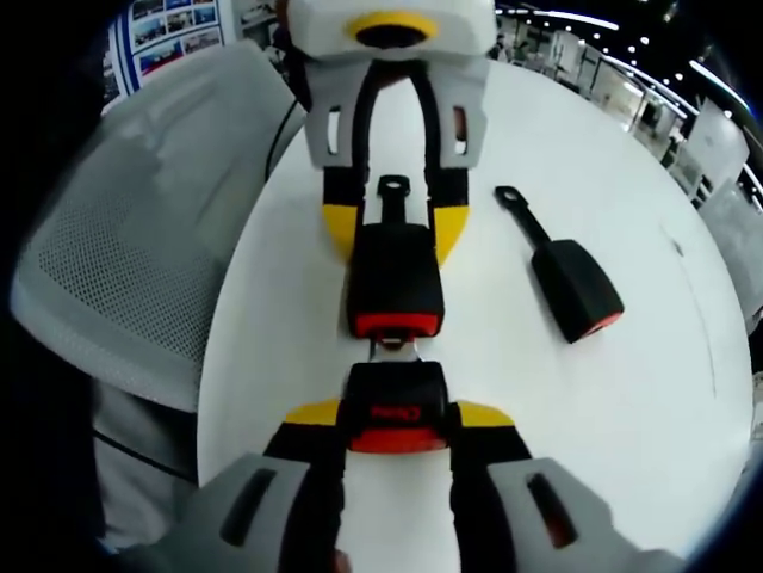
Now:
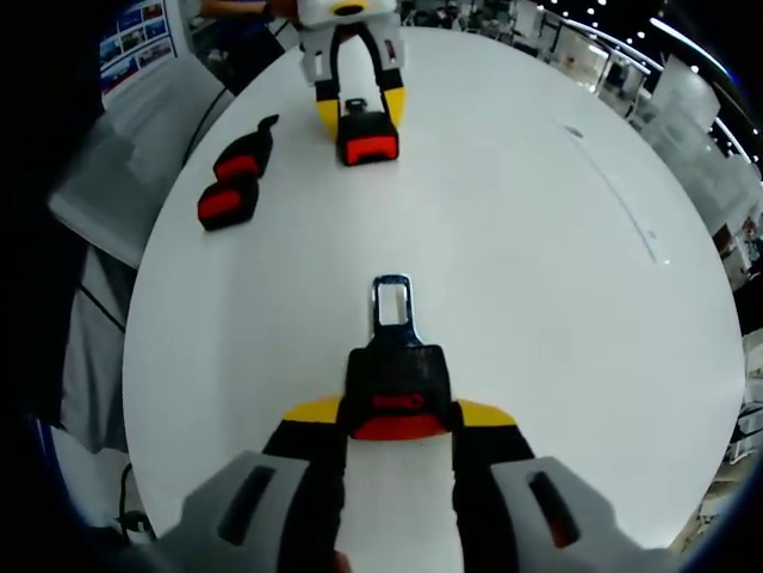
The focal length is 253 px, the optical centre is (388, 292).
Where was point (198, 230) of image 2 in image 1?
hidden
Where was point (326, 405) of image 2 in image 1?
on the gripper
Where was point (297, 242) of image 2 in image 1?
hidden
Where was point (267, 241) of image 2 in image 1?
hidden
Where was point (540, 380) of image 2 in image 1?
out of view
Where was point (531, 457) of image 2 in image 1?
on the gripper
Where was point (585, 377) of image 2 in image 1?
out of view
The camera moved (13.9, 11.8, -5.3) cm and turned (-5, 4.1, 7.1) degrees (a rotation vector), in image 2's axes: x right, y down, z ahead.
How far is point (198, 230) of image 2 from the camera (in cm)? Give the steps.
Match in image 1: hidden, so can't triangulate
Depth by eye ≈ 18.2 cm
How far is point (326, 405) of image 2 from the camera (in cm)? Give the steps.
Match in image 1: it moves with the camera, so can't triangulate
Depth by eye ≈ 9.5 cm
